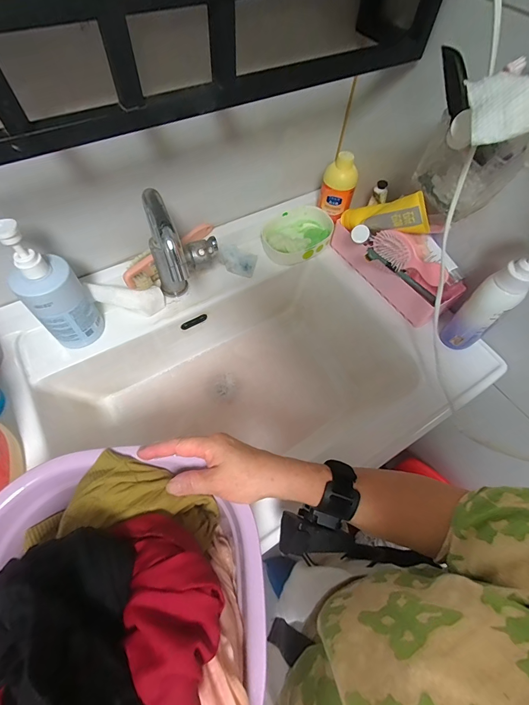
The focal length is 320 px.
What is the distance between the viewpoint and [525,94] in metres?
0.28

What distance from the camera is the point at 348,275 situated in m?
0.61

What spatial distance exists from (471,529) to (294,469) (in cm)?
16.2

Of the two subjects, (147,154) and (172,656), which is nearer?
(172,656)

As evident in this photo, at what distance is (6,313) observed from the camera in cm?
50.5

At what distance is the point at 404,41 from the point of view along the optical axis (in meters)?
0.42

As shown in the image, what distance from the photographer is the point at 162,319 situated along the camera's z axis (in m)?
0.56

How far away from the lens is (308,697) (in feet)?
0.91

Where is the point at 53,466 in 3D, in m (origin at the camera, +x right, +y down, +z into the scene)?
(-0.216, 0.117, 0.332)

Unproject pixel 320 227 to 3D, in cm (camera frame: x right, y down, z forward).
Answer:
(11.3, -25.2, 65.2)

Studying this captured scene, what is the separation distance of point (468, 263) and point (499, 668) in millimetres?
506

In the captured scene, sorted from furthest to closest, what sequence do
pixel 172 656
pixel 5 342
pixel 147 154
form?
1. pixel 5 342
2. pixel 147 154
3. pixel 172 656

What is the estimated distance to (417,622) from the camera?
0.754 feet

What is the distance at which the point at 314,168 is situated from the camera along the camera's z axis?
0.66 m

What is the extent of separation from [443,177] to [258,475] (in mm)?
425

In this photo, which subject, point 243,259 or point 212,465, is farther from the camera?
point 243,259

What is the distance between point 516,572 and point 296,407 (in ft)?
1.32

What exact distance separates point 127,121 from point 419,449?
0.89 m

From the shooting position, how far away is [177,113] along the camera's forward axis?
323 mm

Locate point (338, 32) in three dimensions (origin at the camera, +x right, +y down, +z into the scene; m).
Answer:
(0.112, -0.483, 0.488)

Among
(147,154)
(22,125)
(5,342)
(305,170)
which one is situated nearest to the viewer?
(22,125)

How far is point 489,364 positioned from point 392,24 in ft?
1.66
